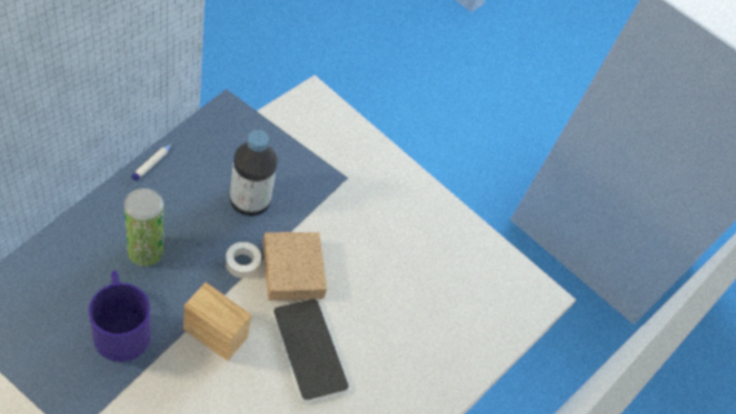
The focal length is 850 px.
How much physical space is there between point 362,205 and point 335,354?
0.28 m

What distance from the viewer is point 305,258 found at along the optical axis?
1.29m

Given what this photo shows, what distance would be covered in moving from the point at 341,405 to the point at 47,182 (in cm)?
86.6

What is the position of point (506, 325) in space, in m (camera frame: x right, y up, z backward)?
(0.214, -0.183, -1.329)

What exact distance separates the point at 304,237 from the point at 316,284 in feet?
0.27

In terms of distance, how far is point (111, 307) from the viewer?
46.92 inches

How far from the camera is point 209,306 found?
116.5 cm

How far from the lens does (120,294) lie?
1.17m

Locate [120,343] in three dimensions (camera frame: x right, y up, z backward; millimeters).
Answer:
(-330, -183, -1125)

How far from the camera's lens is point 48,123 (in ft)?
5.21

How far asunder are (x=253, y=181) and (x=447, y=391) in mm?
421

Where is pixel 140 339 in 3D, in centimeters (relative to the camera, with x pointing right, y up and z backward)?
(-30.9, -18.1, -114.4)

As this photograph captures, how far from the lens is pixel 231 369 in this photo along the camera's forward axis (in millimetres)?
1199

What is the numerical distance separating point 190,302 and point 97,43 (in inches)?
24.69

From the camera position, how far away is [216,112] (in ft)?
4.79

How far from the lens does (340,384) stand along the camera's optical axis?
3.967ft

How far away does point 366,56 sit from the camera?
2.91m

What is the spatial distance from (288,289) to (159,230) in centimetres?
20.7
